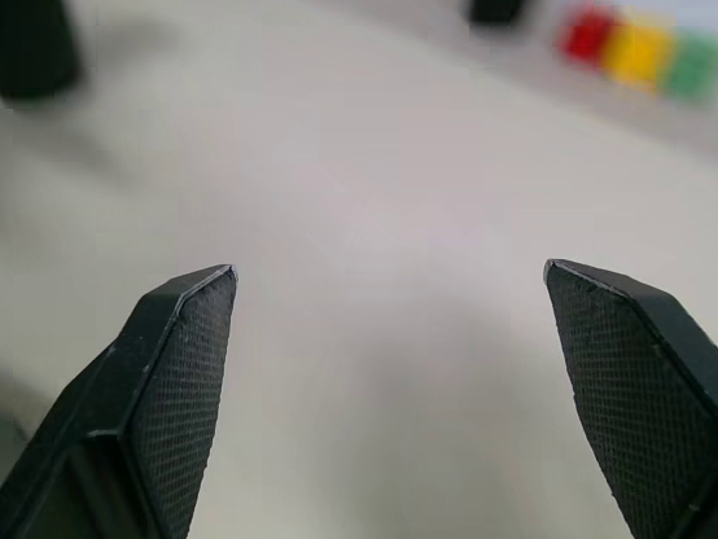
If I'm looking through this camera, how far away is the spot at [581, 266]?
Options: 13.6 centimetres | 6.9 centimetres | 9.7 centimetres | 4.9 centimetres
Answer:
9.7 centimetres
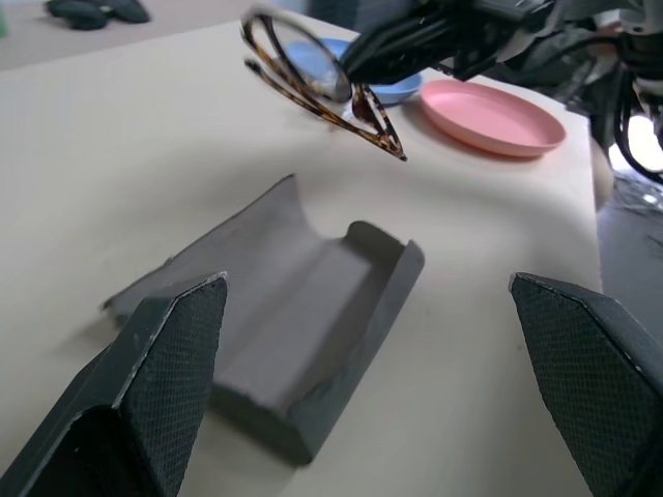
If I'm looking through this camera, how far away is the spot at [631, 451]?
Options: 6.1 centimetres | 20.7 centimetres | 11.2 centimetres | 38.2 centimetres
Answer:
6.1 centimetres
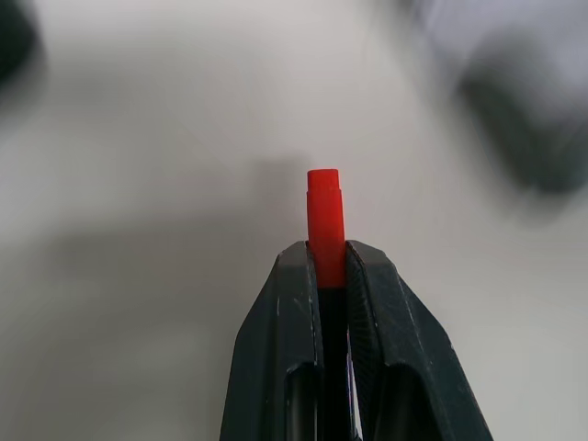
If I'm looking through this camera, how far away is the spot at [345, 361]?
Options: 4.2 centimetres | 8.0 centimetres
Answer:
8.0 centimetres
